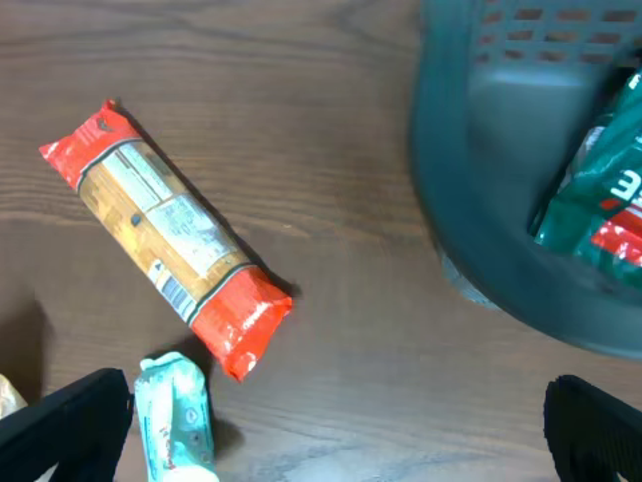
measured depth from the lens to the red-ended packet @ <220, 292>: 0.374m
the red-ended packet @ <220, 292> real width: 0.081m
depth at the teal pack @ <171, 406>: 0.351m
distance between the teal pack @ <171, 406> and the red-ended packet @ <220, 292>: 0.099m
